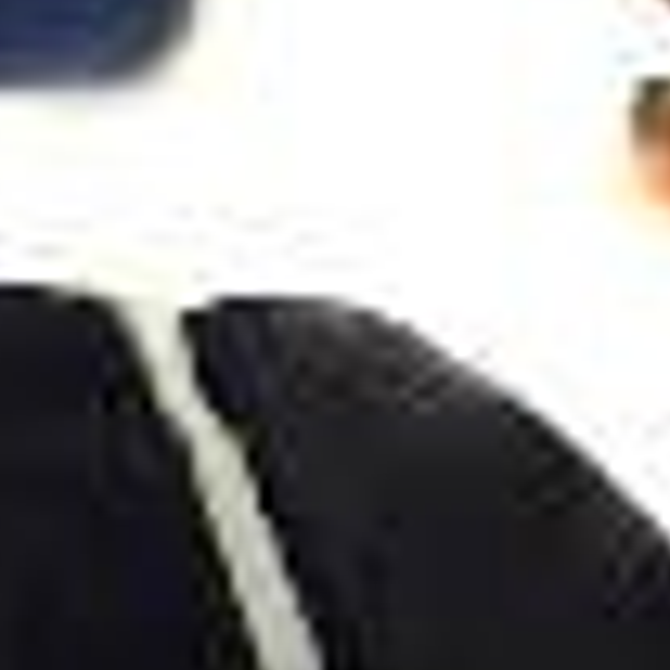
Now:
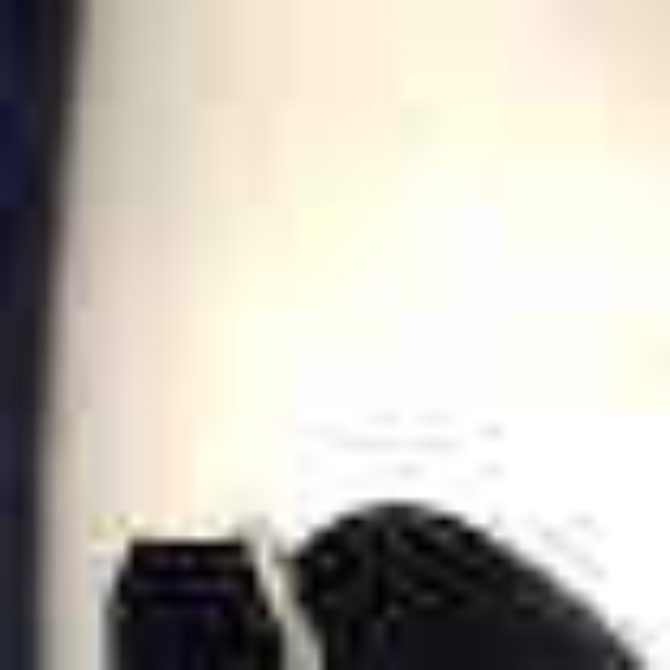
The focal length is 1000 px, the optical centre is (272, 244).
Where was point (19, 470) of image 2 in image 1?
out of view
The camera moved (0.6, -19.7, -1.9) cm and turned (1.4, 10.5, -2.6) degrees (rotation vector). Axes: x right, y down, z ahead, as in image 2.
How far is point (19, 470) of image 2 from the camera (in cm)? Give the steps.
Same point in image 1: out of view, so can't triangulate
Depth by eye ≈ 19.1 cm
